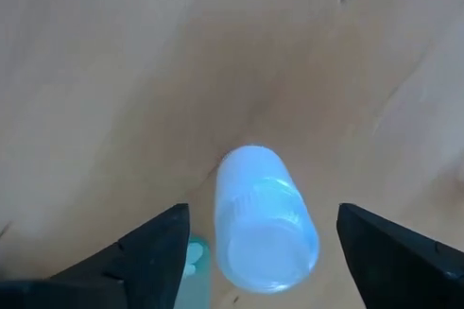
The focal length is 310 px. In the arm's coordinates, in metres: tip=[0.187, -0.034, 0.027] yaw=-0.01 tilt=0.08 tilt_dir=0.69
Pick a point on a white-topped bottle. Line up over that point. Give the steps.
White-topped bottle: at (267, 243)
Going straight down, the gripper lands at: (262, 219)
Gap right in the image: about -0.002 m
Gap up in the image: about 0.003 m
Image right, in the arm's axes = (cos(yaw), sin(yaw)) = (cos(-0.01), sin(-0.01)) = (1.000, -0.010)
Image up, in the arm's axes = (-sin(yaw), cos(yaw)) = (0.010, 1.000)
Move = gap right * image right + gap up * image up = -0.002 * (1.000, -0.010) + 0.003 * (0.010, 1.000) = (-0.002, 0.003) m
New position = tip + move = (0.187, -0.034) + (-0.002, 0.003) = (0.185, -0.031) m
Distance to move = sqrt((-0.002)^2 + 0.003^2) = 0.004 m
Lined up before moving (within 0.02 m)? 0.004 < 0.02, so yes
